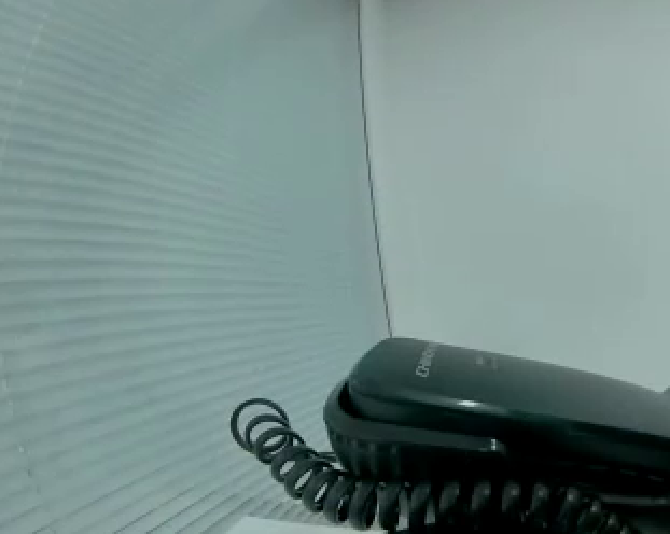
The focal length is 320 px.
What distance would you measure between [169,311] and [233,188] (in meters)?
0.256

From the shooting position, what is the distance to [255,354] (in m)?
0.595

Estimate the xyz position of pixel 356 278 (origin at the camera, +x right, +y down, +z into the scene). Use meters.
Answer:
(0.058, 0.032, 0.936)

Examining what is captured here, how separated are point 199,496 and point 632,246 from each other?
121.9 centimetres

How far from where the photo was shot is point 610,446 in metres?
0.065

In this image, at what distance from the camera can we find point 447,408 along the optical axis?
88mm

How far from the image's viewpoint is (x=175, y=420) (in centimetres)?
43.3

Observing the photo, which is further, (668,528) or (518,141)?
(518,141)

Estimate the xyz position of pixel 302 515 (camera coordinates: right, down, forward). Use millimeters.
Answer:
(-99, 462, 533)

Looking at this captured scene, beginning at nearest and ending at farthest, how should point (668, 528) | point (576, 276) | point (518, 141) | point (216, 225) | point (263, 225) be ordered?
point (668, 528) → point (216, 225) → point (263, 225) → point (576, 276) → point (518, 141)

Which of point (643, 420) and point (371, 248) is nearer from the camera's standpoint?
point (643, 420)

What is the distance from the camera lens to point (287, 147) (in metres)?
0.792

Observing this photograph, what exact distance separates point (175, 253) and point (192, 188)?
0.371ft

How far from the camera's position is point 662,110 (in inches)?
30.42

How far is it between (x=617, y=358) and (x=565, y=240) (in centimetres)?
41.2

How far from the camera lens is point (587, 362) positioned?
73.6 cm

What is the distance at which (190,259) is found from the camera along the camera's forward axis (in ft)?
1.753

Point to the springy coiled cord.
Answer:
(423, 496)
